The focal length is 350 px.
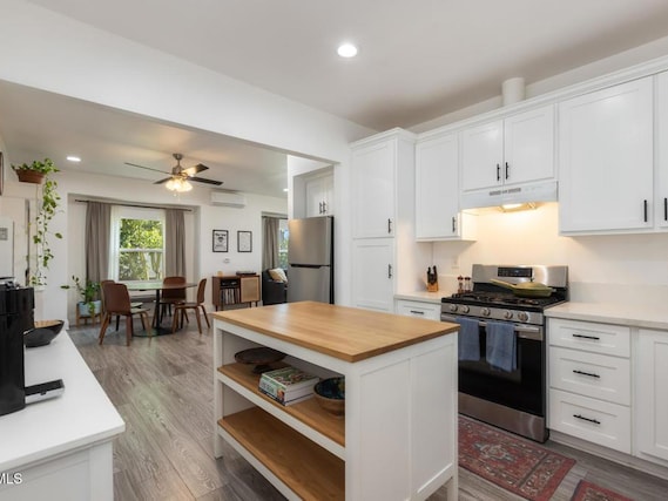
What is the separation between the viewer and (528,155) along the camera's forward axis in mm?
2557

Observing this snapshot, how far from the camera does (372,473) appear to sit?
129 cm

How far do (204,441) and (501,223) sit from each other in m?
2.88

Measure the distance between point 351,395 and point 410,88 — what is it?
102 inches

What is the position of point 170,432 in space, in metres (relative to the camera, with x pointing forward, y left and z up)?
(2.50, 1.14, -1.28)

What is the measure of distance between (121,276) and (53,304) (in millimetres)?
1331

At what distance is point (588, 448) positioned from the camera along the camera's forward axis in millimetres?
2110

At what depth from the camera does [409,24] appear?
2099 millimetres

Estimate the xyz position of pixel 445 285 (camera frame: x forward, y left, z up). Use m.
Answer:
(3.45, -1.12, -0.35)

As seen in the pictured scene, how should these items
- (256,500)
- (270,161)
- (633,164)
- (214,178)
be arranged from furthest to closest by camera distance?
1. (214,178)
2. (270,161)
3. (633,164)
4. (256,500)

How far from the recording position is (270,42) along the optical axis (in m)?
2.32

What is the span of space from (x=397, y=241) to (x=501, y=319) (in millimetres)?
1153

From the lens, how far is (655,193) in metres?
2.02

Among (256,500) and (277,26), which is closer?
(256,500)

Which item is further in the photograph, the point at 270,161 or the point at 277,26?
the point at 270,161

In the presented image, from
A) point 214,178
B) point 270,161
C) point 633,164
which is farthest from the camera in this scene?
point 214,178

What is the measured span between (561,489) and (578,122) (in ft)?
7.32

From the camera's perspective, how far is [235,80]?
2773 millimetres

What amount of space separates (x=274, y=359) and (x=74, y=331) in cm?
530

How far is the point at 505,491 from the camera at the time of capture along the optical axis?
1792 mm

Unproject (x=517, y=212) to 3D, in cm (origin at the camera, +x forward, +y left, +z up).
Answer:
(295, -158, 32)

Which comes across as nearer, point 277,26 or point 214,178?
point 277,26

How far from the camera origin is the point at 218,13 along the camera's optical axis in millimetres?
2044
